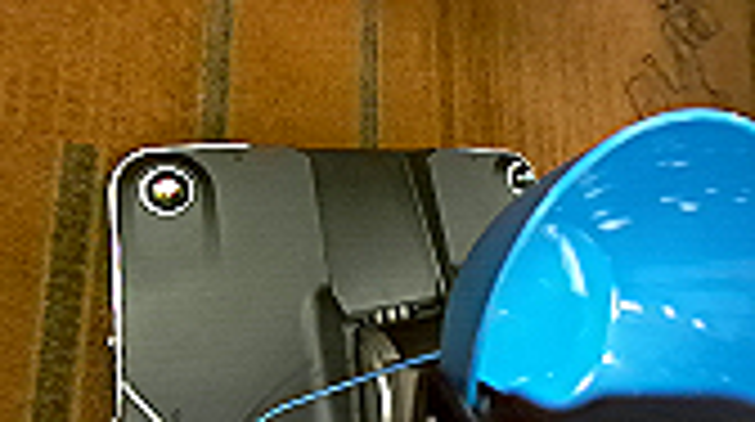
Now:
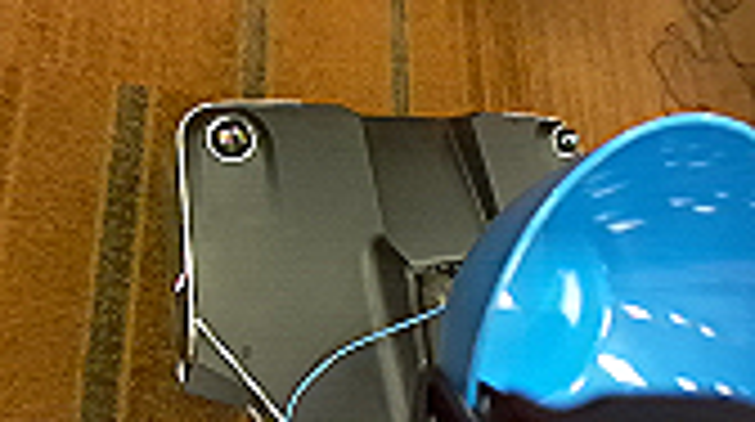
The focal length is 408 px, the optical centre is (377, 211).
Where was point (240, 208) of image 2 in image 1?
[176, 263]
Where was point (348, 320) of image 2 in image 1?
[285, 378]
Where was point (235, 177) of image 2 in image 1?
[171, 231]
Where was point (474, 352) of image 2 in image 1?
moved
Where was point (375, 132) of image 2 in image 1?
[325, 174]
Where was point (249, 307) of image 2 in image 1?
[181, 367]
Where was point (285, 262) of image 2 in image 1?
[221, 318]
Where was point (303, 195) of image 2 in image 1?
[244, 246]
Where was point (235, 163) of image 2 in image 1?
[171, 217]
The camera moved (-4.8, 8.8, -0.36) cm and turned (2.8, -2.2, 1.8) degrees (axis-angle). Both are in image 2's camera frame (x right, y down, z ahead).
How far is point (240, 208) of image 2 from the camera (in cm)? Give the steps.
Match in image 1: (176, 263)
Lens distortion: small
Corrected for the turn = (176, 263) rotated by (-2.8, 2.2, -1.8) degrees = (196, 288)
Parallax in y = 288 - 208 = 80 px
Pixels from centre = 288 - 211 = 77 px
Depth = (focal length · move down - pixels from centre · move ahead) / parallax = (408 · 8.8 - 77 · (-0.36)) / 80 = (3590.4 - (-27.72)) / 80 = 3618.12 / 80 = 45.2 cm
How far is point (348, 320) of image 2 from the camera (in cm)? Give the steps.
Match in image 1: (285, 378)
Lens distortion: small
Corrected for the turn = (285, 378) rotated by (-2.8, 2.2, -1.8) degrees = (305, 403)
Parallax in y = 403 - 320 = 83 px
Pixels from centre = 403 - 211 = 192 px
Depth = (focal length · move down - pixels from centre · move ahead) / parallax = (408 · 8.8 - 192 · (-0.36)) / 83 = (3590.4 - (-69.12)) / 83 = 3659.52 / 83 = 44.1 cm
